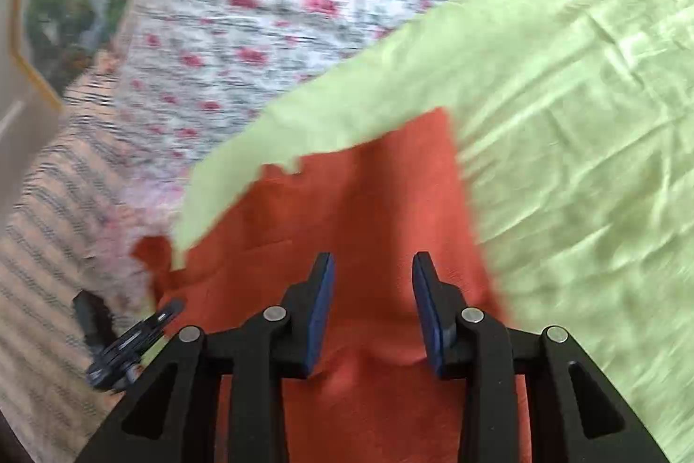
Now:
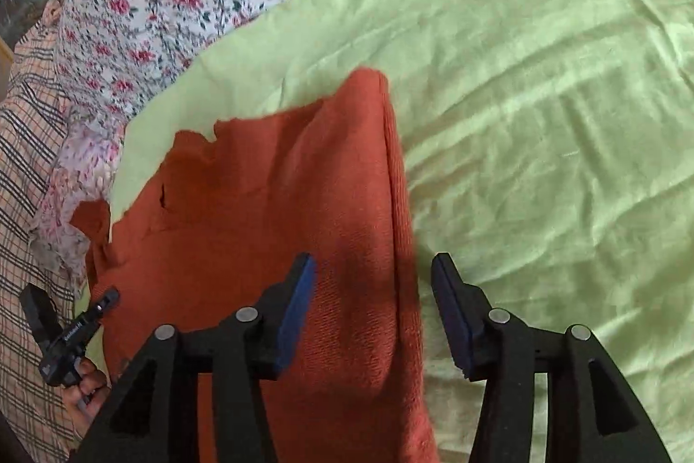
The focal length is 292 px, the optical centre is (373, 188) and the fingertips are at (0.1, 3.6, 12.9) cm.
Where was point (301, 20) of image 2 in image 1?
[358, 77]
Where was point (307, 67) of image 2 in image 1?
[369, 113]
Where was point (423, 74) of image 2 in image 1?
[453, 112]
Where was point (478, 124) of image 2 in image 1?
[492, 138]
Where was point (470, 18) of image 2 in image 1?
[481, 67]
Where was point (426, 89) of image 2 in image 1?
[455, 121]
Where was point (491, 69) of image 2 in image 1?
[497, 101]
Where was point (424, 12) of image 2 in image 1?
[451, 67]
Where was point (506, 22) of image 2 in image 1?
[506, 66]
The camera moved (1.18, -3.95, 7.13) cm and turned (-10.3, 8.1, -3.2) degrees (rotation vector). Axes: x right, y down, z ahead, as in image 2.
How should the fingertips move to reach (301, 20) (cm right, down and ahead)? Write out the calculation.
Match in image 1: (358, 77)
Lens distortion: too large to triangulate
Depth ≈ 24.6 cm
Right of the camera ≈ -7.1 cm
Down from the camera ≈ -16.5 cm
From the fingertips = (right, down, depth) − fingertips = (-7.1, -16.5, 24.6) − (0.1, 3.6, 12.9) = (-7.2, -20.1, 11.7) cm
Is that point where the fingertips would close? no
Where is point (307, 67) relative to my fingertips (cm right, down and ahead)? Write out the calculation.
Match in image 1: (369, 113)
Lens distortion: too large to triangulate
Depth ≈ 22.3 cm
Right of the camera ≈ -5.5 cm
Down from the camera ≈ -10.0 cm
From the fingertips = (right, down, depth) − fingertips = (-5.5, -10.0, 22.3) − (0.1, 3.6, 12.9) = (-5.6, -13.6, 9.4) cm
Is that point where the fingertips would close? no
